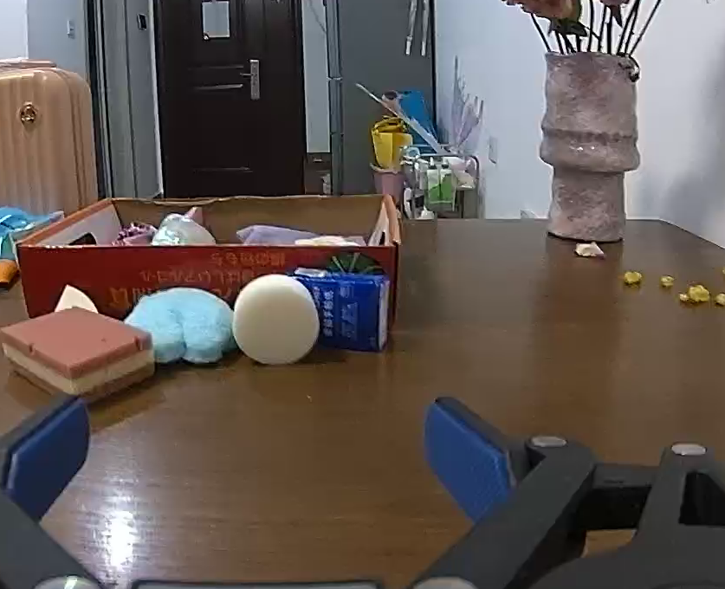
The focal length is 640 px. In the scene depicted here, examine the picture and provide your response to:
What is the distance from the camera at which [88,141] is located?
2.776ft

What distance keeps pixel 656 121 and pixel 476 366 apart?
742 millimetres

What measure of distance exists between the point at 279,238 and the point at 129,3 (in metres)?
4.308

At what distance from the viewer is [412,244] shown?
79.0 centimetres

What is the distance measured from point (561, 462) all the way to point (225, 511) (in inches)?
9.54

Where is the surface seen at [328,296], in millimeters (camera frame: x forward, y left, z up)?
(477, 25, -2)

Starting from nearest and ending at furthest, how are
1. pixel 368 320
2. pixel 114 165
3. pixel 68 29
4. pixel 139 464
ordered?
pixel 139 464 → pixel 368 320 → pixel 68 29 → pixel 114 165

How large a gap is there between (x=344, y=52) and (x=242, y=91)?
1.894 m

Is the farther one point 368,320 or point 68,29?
point 68,29

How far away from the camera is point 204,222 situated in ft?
2.309

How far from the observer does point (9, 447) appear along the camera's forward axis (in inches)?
3.59

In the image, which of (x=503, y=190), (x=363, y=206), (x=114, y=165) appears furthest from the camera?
(x=114, y=165)

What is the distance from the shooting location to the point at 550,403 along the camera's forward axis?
1.333 ft

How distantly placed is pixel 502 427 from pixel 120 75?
14.280ft

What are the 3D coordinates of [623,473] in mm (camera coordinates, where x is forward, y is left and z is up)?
(92, -41, -28)

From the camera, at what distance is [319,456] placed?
34.8 centimetres

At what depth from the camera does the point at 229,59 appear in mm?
4751

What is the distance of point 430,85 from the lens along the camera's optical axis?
3241mm

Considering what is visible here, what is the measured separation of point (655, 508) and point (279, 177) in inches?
201.82

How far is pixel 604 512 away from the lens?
90 millimetres

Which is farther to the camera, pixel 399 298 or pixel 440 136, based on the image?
pixel 440 136

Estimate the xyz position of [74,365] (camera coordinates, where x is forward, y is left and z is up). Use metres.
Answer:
(0.377, 0.180, -0.047)

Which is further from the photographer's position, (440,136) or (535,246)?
(440,136)
